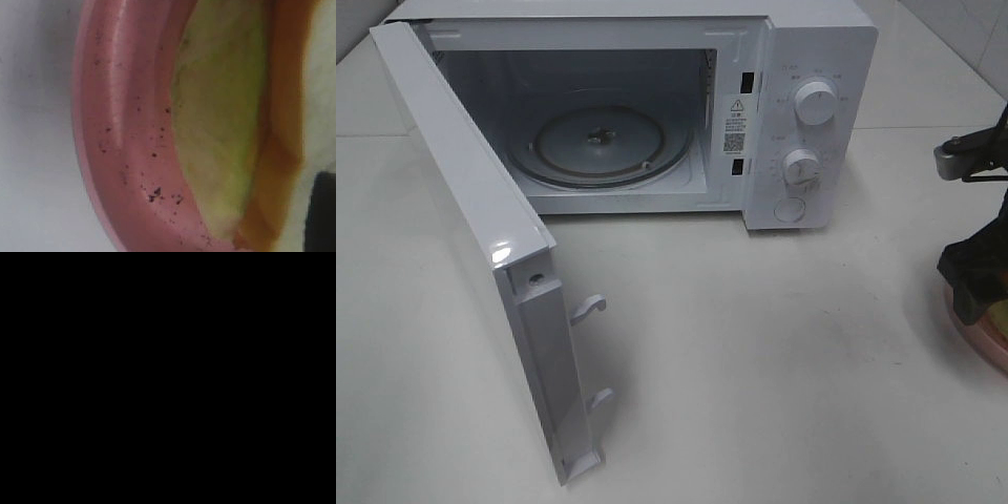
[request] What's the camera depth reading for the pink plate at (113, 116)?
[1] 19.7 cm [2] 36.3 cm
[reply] [1]
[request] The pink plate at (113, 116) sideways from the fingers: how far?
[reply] left by 0.4 cm
